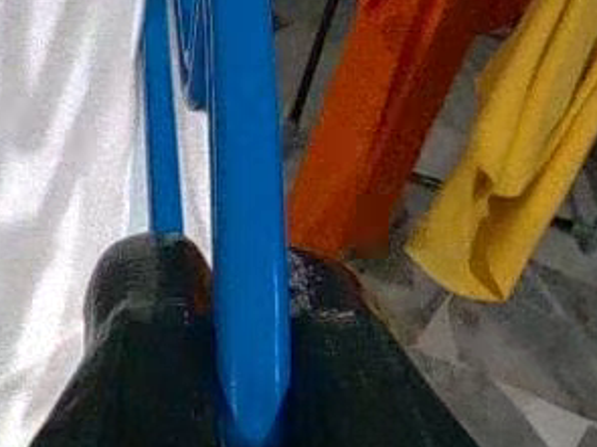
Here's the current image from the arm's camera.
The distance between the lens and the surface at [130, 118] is 173 mm.
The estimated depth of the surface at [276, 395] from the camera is 68 mm.
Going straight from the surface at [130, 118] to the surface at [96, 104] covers 8 mm.
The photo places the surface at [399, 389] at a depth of 69 mm.
